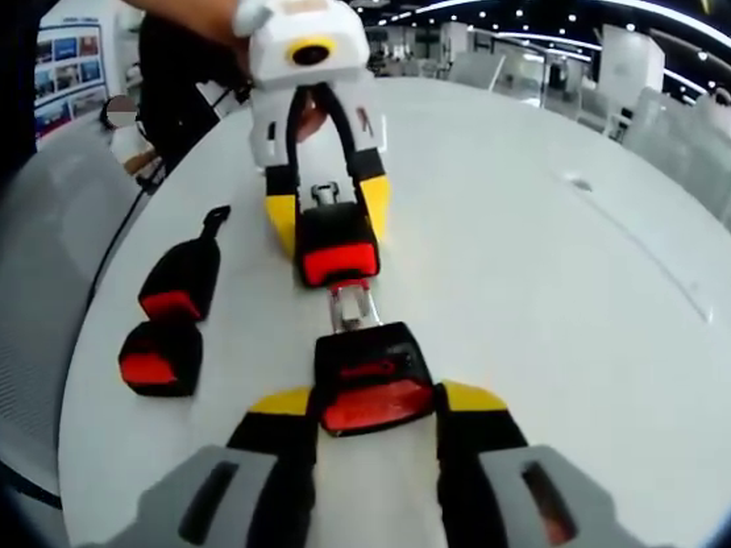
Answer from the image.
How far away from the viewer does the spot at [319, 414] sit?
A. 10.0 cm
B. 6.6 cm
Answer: A.
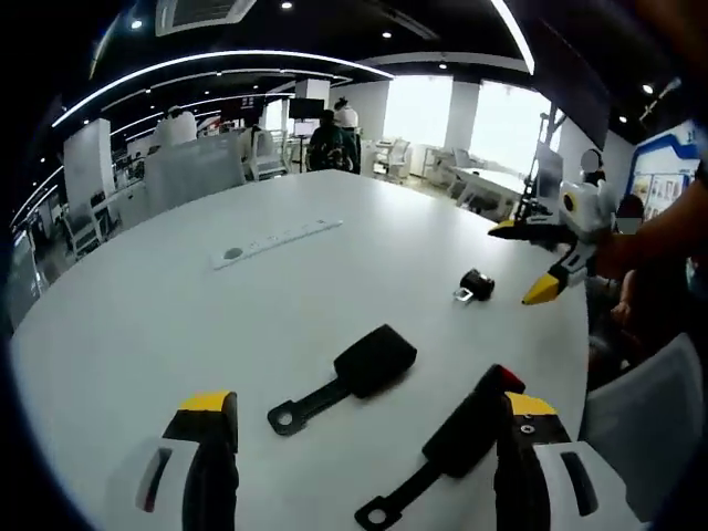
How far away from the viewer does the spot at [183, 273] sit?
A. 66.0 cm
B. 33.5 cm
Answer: B.
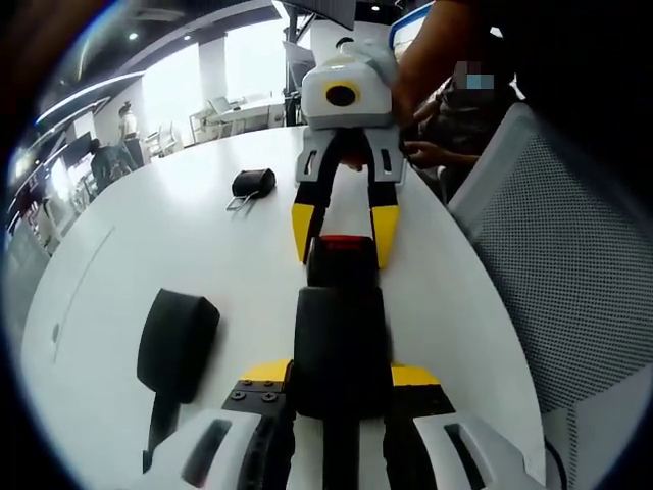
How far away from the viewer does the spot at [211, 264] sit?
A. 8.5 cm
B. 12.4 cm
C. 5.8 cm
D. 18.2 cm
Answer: D.
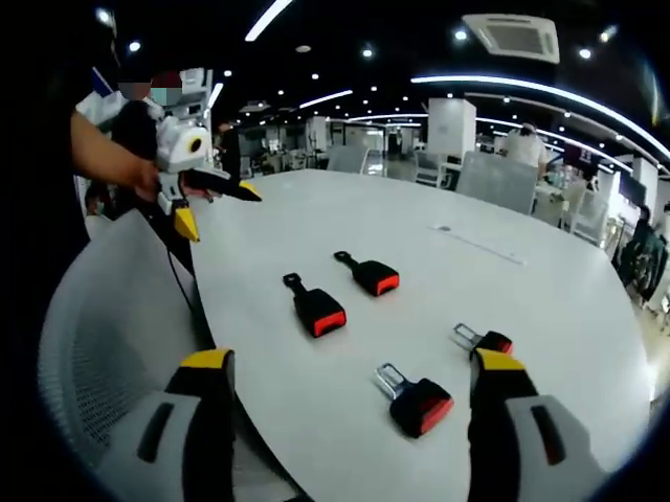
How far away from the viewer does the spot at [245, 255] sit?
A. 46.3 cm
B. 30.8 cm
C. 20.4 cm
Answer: A.
